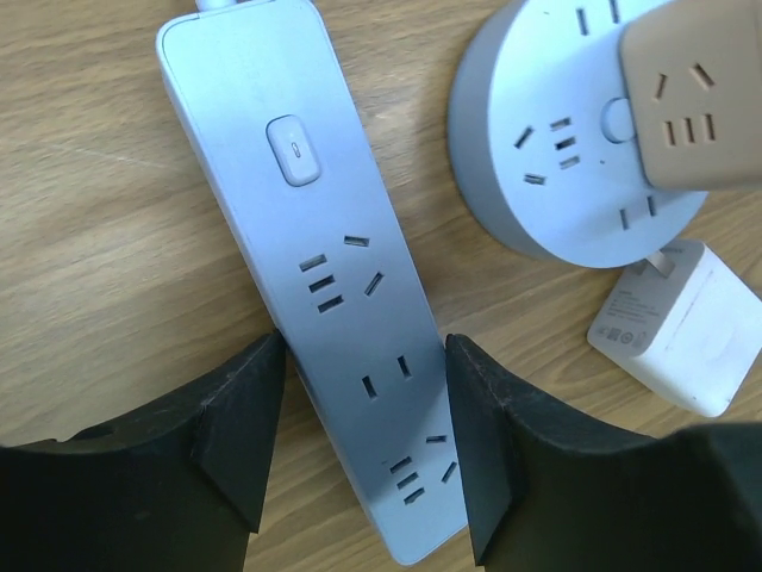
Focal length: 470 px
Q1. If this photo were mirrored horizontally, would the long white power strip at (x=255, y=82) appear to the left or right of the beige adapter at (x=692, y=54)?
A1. Right.

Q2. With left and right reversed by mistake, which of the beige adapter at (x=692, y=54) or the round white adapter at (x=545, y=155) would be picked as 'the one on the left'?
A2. The beige adapter.

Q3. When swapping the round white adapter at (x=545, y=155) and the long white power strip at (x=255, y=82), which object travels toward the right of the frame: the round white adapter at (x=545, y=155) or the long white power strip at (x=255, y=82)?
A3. The long white power strip.

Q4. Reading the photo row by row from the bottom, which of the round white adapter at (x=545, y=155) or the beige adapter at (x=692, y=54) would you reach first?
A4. The round white adapter.

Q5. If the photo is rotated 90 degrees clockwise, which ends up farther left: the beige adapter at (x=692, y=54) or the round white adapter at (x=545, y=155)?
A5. The round white adapter.

